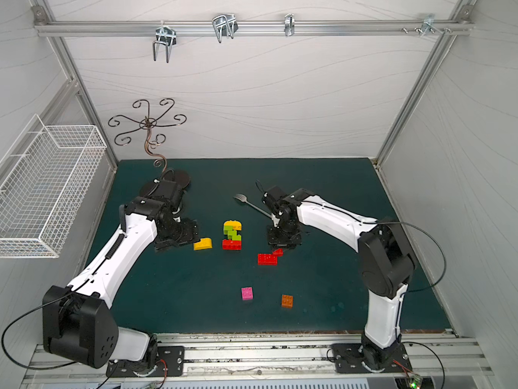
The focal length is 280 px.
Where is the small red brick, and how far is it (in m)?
(228, 244), 0.959 m
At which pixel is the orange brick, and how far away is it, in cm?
(287, 300), 84.1 cm
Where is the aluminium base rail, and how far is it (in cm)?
(436, 356), 68.7 cm
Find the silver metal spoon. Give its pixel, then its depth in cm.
(238, 196), 110.7 cm
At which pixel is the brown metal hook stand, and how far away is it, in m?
(180, 179), 1.139 m
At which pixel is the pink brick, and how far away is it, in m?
(247, 293), 0.857 m
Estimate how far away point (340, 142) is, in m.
1.21
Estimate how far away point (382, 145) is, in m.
1.21
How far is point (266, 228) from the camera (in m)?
0.84
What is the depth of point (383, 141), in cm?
120.5
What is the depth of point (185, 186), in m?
1.13
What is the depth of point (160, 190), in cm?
66.5
